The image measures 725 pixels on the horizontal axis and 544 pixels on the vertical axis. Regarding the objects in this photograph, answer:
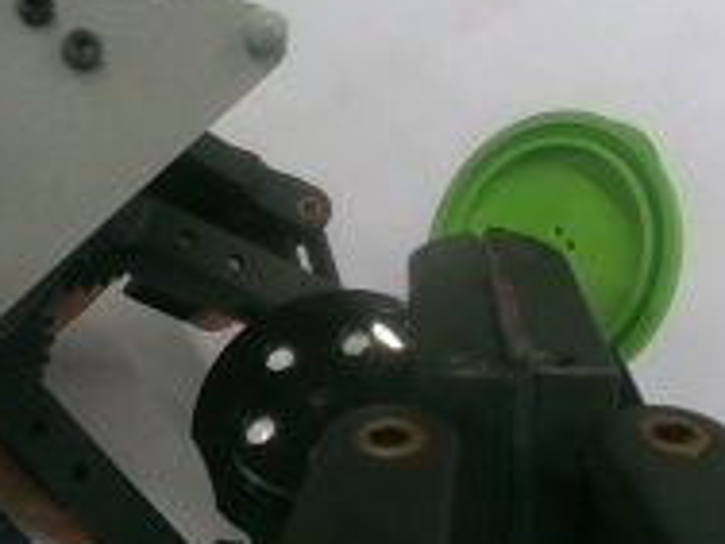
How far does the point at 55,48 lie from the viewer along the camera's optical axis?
97mm

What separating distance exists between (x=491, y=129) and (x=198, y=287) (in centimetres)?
15.3

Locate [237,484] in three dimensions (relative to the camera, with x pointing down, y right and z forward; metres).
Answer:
(0.024, -0.014, 0.098)

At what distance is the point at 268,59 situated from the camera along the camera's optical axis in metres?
0.109

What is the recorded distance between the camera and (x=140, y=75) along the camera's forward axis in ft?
0.332

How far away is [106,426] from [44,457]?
0.368ft

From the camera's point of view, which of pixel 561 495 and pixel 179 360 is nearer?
pixel 561 495

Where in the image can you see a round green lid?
[580, 214]

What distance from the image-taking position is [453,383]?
7.8 cm

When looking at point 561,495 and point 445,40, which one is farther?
point 445,40

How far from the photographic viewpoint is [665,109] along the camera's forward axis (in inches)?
10.87

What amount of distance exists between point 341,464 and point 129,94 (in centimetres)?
5.5

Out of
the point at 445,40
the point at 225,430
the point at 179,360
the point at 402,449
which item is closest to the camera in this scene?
the point at 402,449

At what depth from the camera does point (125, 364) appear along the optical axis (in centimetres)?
25.8

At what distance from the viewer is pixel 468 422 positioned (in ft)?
0.257

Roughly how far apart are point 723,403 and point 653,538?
0.173 metres

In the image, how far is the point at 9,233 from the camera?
3.63 inches

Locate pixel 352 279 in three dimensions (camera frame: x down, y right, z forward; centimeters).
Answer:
(0.2, -0.3, 26.1)
